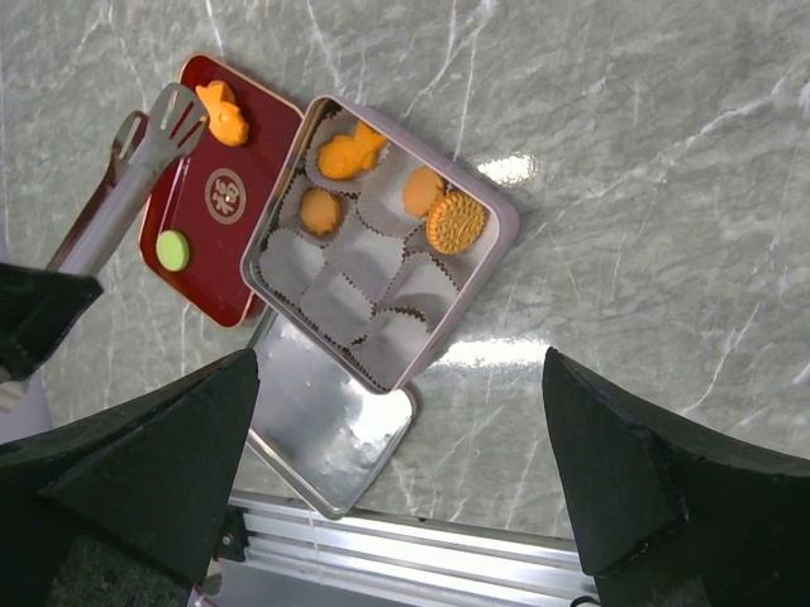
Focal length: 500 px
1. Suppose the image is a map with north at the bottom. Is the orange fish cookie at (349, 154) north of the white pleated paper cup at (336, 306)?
no
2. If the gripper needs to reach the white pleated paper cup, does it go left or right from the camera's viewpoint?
left
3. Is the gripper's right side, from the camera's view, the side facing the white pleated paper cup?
no
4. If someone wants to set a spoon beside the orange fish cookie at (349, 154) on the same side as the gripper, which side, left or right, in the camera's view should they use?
right
